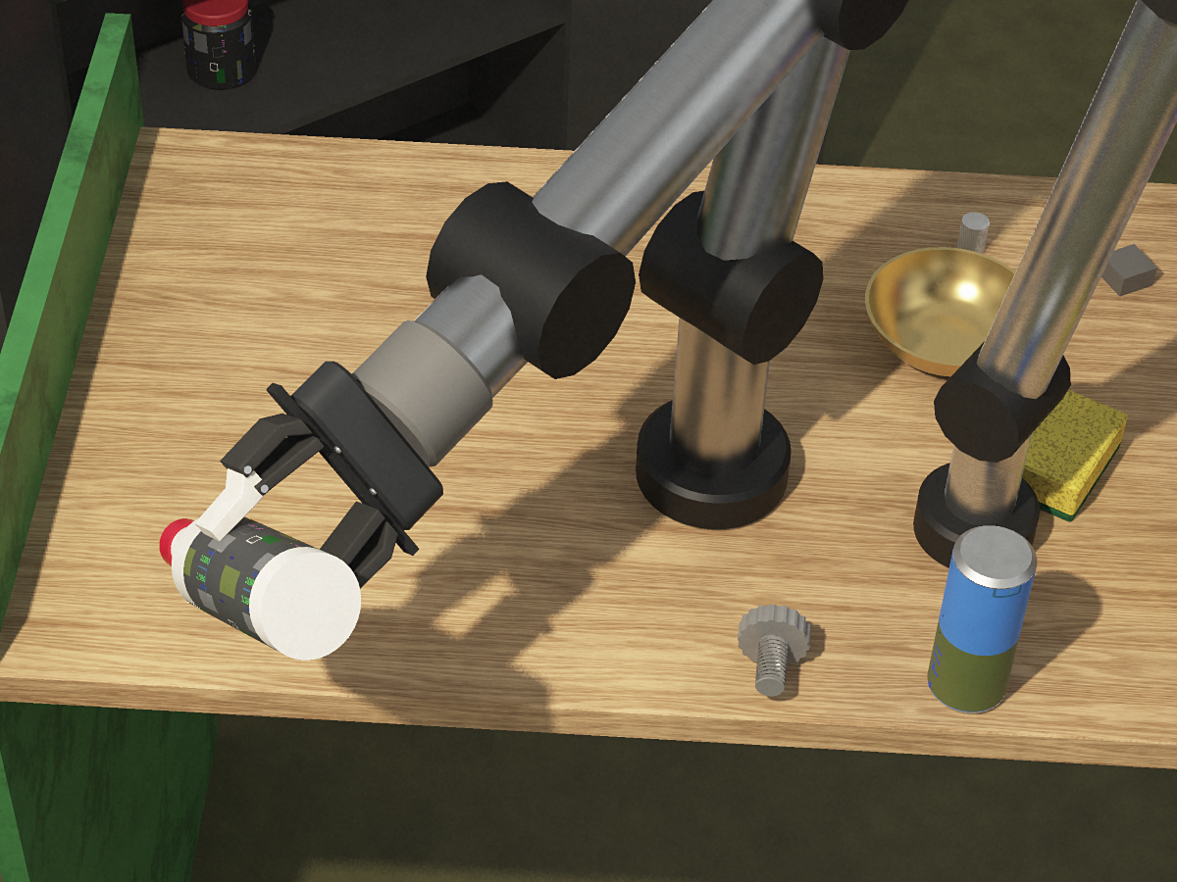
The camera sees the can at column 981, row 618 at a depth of 157 centimetres.
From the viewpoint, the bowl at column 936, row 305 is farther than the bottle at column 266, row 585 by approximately 61 centimetres.
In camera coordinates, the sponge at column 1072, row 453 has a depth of 176 centimetres.
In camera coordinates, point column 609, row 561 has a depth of 173 centimetres.
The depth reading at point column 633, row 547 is 173 centimetres.
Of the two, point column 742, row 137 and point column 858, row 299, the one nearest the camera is point column 742, row 137.
